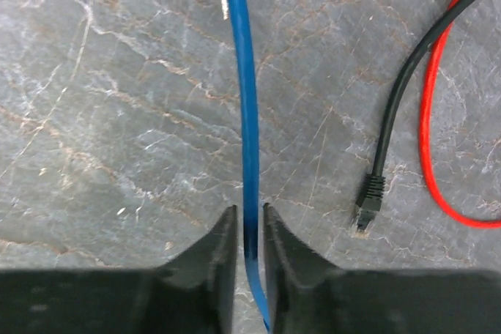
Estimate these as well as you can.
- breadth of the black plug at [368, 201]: 1.5 cm
